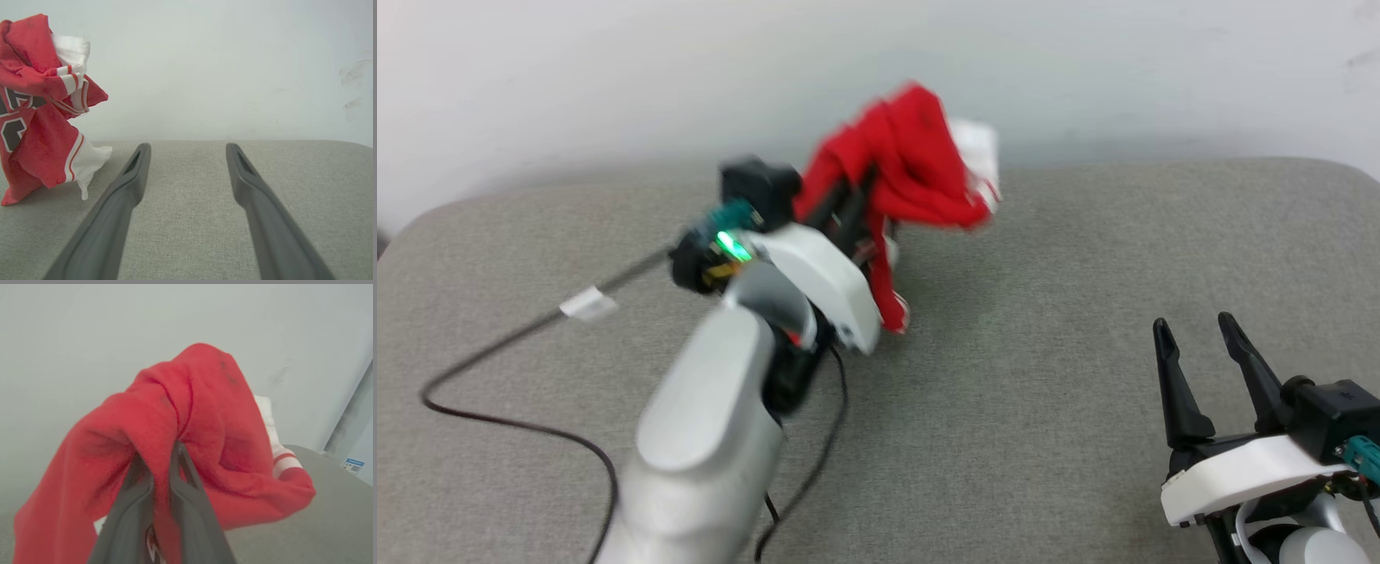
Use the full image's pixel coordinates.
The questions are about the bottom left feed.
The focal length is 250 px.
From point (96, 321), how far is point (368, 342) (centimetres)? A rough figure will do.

83 centimetres

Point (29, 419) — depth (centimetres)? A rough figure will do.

43 centimetres

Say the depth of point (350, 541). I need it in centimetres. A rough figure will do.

39 centimetres

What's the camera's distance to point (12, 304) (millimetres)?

348 millimetres

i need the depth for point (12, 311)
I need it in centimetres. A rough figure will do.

35 centimetres

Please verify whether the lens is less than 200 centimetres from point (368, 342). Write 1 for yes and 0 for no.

1

